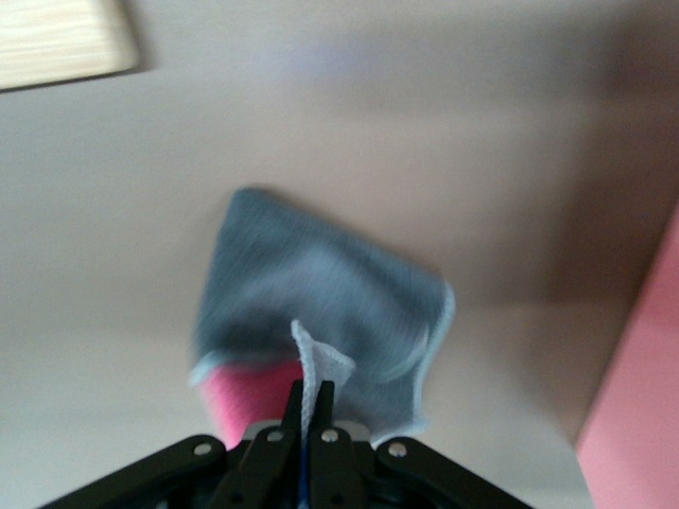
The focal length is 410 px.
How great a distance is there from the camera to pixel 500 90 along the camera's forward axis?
7.04 inches

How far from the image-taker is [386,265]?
8.85 inches

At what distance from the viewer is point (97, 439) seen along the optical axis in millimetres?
317

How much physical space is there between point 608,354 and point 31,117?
1.122 ft

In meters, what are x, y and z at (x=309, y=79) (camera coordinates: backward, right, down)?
(-0.180, -0.014, -0.078)

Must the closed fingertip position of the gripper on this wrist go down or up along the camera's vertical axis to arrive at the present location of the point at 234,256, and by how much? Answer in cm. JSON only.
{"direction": "up", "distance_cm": 6.0}

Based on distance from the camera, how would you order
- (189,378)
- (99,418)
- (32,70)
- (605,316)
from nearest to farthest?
(32,70)
(605,316)
(189,378)
(99,418)

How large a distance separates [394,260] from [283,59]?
113 mm

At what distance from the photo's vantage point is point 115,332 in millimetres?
260

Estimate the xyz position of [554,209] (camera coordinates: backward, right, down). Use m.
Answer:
(-0.206, 0.107, -0.024)

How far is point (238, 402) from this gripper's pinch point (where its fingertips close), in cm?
3.3

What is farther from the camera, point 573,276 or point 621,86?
point 573,276

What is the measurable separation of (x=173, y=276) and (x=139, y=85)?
10.3 centimetres

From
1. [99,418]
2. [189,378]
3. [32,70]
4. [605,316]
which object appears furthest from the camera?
[99,418]

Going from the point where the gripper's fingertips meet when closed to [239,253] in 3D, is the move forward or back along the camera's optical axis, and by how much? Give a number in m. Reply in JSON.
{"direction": "forward", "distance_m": 0.054}

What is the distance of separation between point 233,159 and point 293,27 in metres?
0.066

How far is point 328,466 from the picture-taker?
0.102 meters

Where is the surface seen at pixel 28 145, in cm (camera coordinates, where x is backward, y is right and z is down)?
(-20.1, -15.5, -5.5)

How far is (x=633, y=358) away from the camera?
0.230m

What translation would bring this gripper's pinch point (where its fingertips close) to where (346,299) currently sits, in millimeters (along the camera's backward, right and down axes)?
(-60, 13, -36)

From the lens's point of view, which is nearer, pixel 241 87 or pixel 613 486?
pixel 241 87

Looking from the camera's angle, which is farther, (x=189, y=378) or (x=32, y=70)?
(x=189, y=378)

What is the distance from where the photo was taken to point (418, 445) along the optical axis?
11.2 cm

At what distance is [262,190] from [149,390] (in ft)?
0.584

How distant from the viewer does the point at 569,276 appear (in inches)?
8.86

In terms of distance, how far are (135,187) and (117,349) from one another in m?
0.120

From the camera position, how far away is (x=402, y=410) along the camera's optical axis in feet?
0.724
